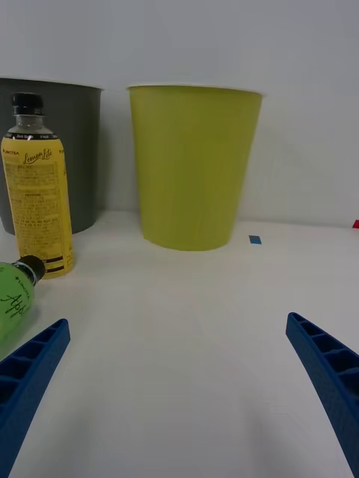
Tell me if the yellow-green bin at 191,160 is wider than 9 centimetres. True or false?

True.

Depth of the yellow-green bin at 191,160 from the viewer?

Around 39.2 centimetres.

